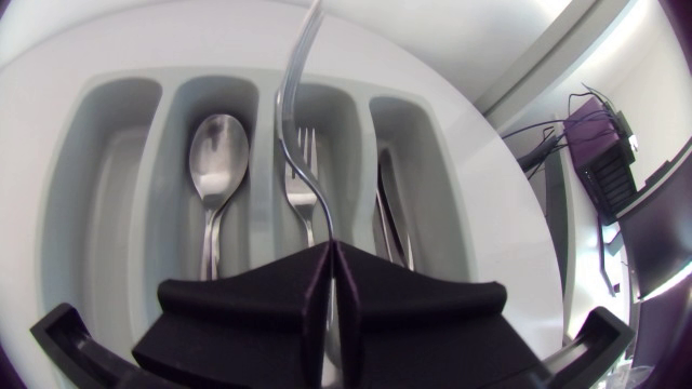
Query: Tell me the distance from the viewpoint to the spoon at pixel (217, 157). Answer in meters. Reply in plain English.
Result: Looking through the camera, the spoon at pixel (217, 157) is about 0.146 m away.
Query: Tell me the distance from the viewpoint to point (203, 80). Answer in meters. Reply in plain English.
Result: Looking through the camera, point (203, 80) is about 0.133 m away.
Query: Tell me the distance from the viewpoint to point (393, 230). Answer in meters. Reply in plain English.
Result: Looking through the camera, point (393, 230) is about 0.187 m away.
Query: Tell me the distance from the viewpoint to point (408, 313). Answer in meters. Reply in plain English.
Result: Looking through the camera, point (408, 313) is about 0.041 m away.
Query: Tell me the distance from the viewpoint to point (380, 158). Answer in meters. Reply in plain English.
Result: Looking through the camera, point (380, 158) is about 0.212 m away.
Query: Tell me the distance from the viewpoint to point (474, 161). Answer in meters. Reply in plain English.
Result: Looking through the camera, point (474, 161) is about 0.275 m away.
